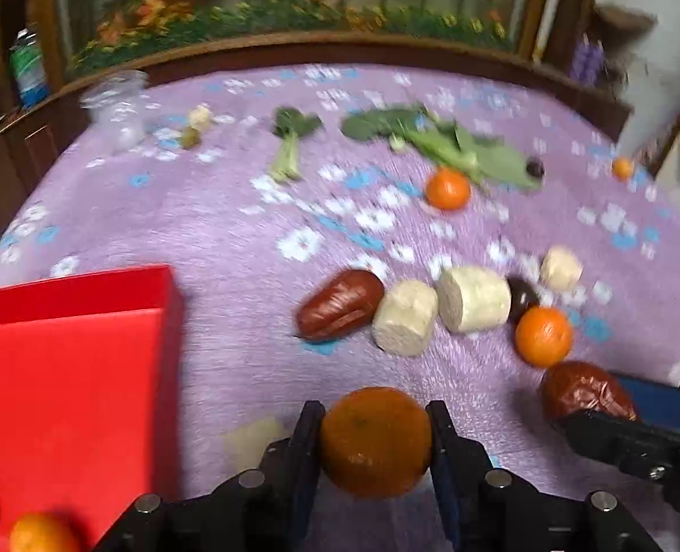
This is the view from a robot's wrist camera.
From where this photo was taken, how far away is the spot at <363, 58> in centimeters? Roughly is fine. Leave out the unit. 107
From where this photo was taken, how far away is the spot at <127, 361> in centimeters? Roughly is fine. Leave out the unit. 16
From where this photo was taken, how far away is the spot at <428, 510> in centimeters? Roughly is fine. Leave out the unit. 12
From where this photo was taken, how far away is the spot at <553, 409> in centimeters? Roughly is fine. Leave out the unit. 11
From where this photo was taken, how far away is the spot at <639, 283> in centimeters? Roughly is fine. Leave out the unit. 23
